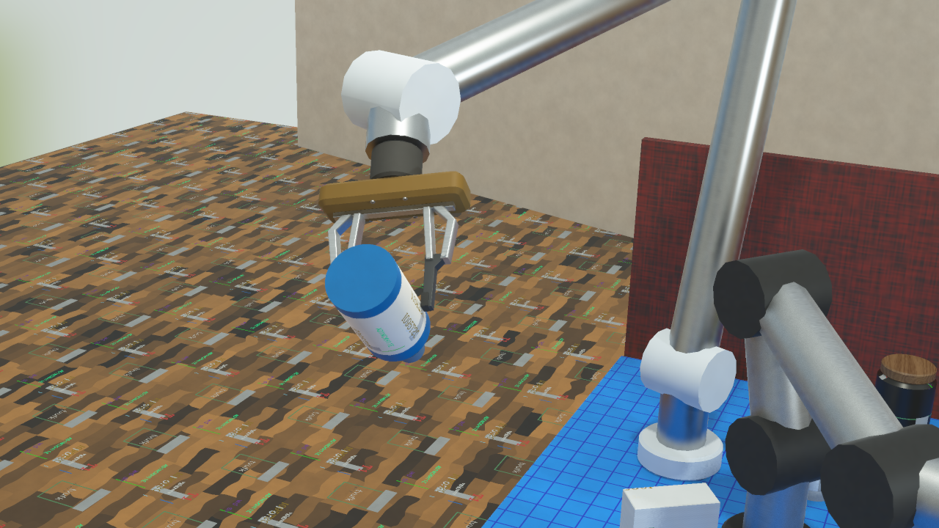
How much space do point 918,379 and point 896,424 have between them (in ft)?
1.661

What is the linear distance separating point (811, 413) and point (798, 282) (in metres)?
0.183

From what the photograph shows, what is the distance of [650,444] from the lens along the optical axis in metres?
1.591

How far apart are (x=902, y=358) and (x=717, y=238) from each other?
0.338 meters

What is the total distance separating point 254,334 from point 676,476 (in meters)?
2.652

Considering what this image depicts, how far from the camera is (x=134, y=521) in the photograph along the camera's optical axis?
114.32 inches

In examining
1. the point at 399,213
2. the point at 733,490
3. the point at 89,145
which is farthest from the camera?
the point at 89,145

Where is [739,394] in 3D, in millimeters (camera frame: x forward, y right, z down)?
(1823, 421, 204)

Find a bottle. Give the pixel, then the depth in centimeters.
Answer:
(378, 303), 104.7 centimeters

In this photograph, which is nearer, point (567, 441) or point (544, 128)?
point (567, 441)

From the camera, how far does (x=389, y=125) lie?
47.21 inches

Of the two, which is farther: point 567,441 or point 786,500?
point 567,441

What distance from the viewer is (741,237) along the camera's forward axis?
151.3 centimetres

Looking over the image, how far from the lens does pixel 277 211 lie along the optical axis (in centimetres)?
534.3

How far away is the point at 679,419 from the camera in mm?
1561

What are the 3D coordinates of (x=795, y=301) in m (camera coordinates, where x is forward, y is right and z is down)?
(1.257, 0.351, 0.041)

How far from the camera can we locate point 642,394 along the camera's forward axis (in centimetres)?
181.5

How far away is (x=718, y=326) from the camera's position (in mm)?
1533
